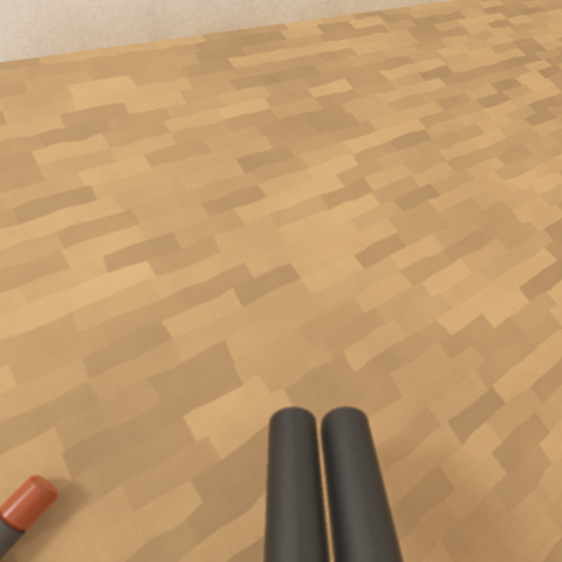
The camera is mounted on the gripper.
Q1. Along the approach axis only, how far from the fingertips to the spot at column 148, row 204 (centimetres)?
A1. 9.0

Q2. In the wrist-mounted camera's picture, how far above or below the tool's aim does the spot at column 148, row 204 appear (centimetres)?
A2. up: 3.0

Q3. Measure the gap from the fingertips to the spot at column 554, row 255. I need it in centimetres.
A3. 17.3

Q4. The spot at column 148, row 204 left of the gripper? Answer yes or no.
A4. yes

